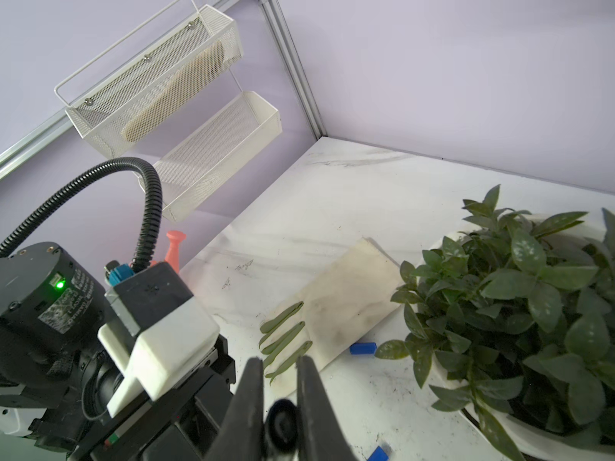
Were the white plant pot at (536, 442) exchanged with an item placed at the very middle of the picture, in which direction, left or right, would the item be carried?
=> Right
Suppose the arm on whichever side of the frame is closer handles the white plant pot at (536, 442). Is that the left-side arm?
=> No
